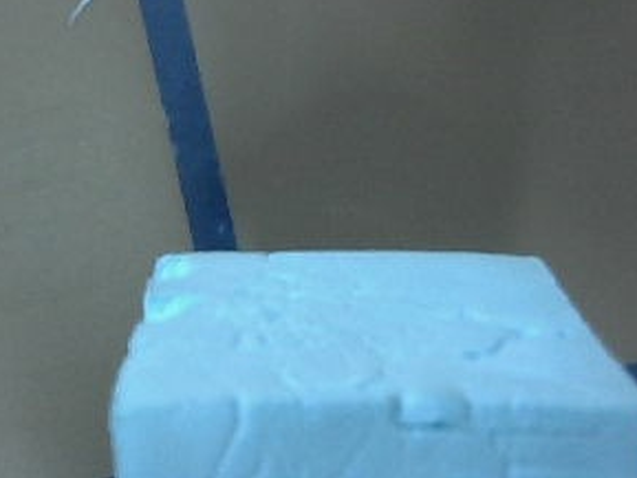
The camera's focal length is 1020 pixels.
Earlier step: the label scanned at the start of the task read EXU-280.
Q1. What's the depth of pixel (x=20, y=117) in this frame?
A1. Looks like 230 mm.

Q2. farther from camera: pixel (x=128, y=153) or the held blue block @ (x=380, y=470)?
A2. That's pixel (x=128, y=153).

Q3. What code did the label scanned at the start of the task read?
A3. EXU-280

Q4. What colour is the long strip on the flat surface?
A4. Dark blue

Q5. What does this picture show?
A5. A pale, foam-like block with a dented surface is close to the camera, above a plain brownish surface with a dark blue strip running across it.

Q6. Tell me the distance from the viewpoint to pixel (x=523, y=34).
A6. Pixel (x=523, y=34) sits about 235 mm away.

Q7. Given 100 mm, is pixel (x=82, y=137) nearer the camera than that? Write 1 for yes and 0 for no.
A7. 0

